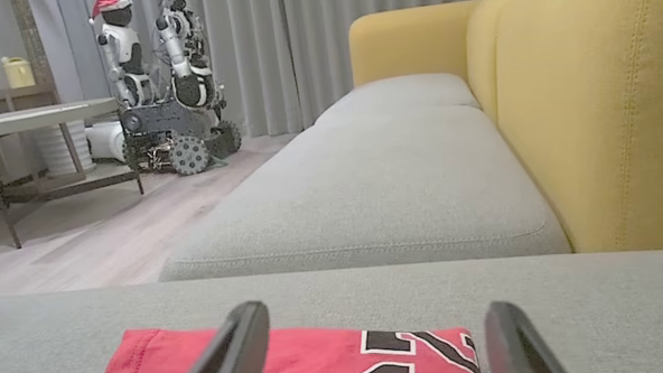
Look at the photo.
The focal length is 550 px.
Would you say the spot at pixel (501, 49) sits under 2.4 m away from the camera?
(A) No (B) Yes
B
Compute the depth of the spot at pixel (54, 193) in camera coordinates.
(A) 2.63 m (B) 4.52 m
A
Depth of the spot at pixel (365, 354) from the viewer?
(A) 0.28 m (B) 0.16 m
A
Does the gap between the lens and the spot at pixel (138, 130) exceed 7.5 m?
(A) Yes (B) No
B
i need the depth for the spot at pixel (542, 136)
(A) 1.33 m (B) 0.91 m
B
